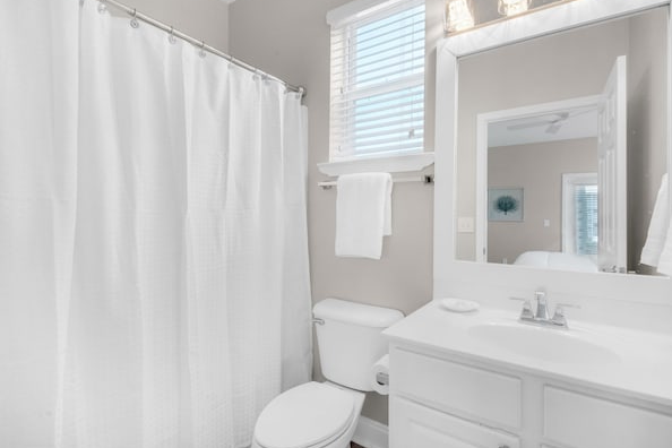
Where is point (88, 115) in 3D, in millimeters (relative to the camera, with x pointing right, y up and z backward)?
(-790, 345, -1080)

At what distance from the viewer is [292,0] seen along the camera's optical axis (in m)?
2.00

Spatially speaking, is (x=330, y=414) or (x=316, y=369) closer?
(x=330, y=414)

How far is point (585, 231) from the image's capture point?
1280 mm

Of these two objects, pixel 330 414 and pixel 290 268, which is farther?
pixel 290 268

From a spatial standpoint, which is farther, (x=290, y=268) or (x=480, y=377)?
(x=290, y=268)

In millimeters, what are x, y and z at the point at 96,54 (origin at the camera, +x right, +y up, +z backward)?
(-762, 538, -1077)

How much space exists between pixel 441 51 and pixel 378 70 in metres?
0.35

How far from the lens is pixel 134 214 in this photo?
1185 millimetres

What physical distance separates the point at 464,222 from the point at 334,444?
1.03 metres

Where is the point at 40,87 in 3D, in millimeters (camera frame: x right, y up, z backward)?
(-847, 390, -968)

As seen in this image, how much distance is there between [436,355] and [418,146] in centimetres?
98

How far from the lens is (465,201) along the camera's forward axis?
1.50 metres

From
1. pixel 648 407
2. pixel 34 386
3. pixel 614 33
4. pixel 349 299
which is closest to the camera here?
pixel 648 407

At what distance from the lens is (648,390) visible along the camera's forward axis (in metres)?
0.79

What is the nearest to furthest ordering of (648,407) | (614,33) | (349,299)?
(648,407) → (614,33) → (349,299)

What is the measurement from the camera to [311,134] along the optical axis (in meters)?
1.94

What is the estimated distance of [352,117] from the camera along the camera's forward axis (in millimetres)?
1863

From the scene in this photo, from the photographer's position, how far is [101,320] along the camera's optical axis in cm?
111

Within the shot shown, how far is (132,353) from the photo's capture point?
118cm

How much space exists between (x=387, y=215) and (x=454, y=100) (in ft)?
1.94

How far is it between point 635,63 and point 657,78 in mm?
88

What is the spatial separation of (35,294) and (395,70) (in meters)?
1.68
